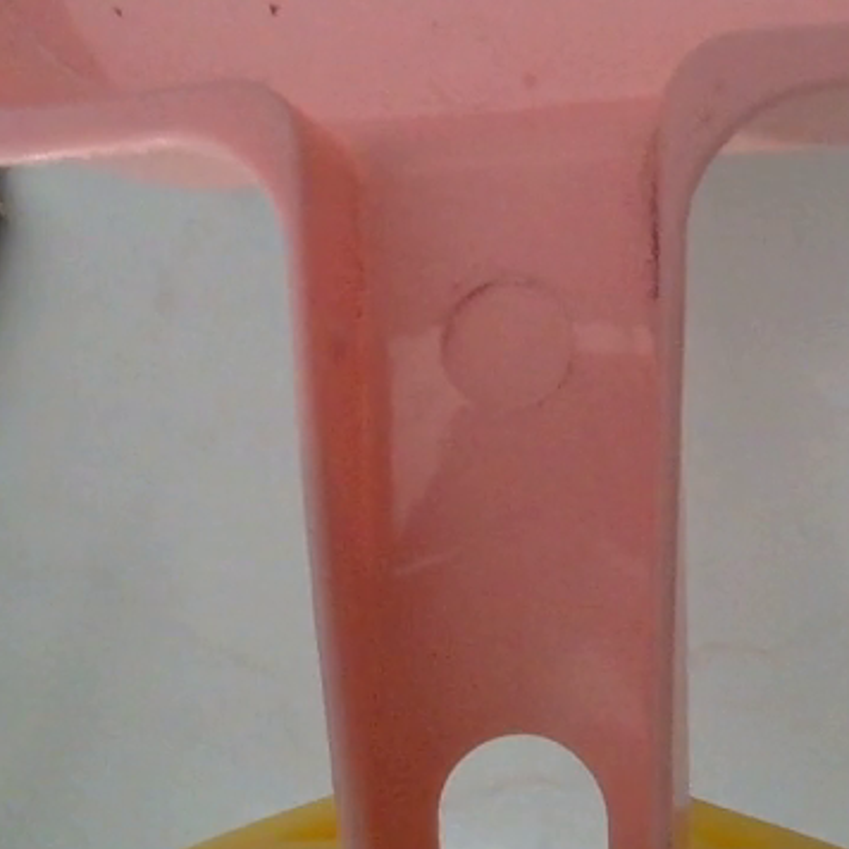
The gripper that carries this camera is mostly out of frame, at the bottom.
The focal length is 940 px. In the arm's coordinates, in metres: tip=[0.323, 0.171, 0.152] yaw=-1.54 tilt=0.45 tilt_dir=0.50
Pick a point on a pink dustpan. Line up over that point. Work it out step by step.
Pink dustpan: pixel (578, 79)
Spot straight below the gripper: (648, 606)
Offset right in the image ≈ 0.003 m
Offset up in the image ≈ 0.077 m
Image right, in the arm's axes = (cos(yaw), sin(yaw)) = (cos(-1.54), sin(-1.54)) = (0.031, -1.000)
Image up, in the arm's axes = (-sin(yaw), cos(yaw)) = (1.000, 0.031)
Move = offset right * image right + offset up * image up = 0.003 * (0.031, -1.000) + 0.077 * (1.000, 0.031) = (0.077, -0.001) m
Target = tip + move = (0.323, 0.171) + (0.077, -0.001) = (0.400, 0.170) m
Length of the move = sqrt(0.077^2 + (-0.001)^2) = 0.077 m
Lined up already (within 0.02 m)? 0.077 >= 0.02, so no
